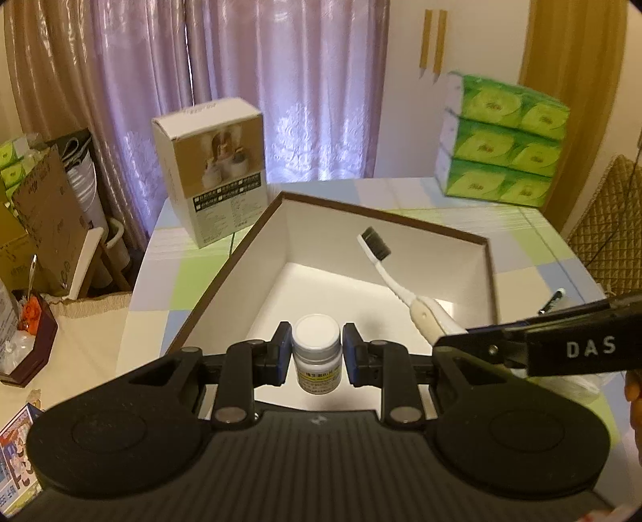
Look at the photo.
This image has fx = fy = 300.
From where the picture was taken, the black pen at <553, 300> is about 37 cm away.
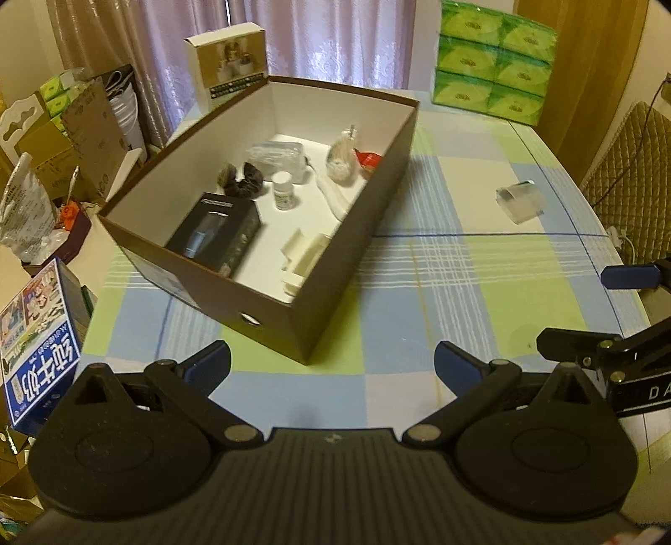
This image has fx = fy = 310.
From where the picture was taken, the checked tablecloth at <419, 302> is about 33 cm away.
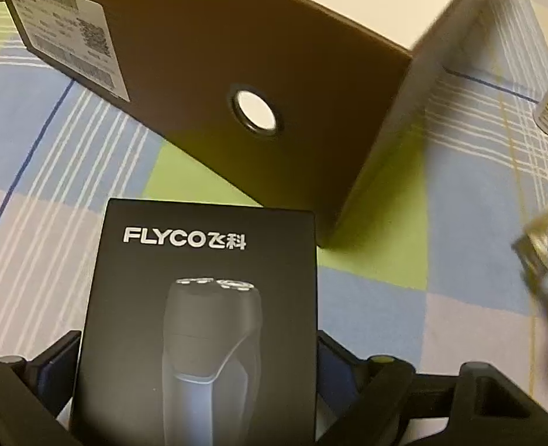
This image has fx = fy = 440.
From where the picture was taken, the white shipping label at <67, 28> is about 20 cm away.
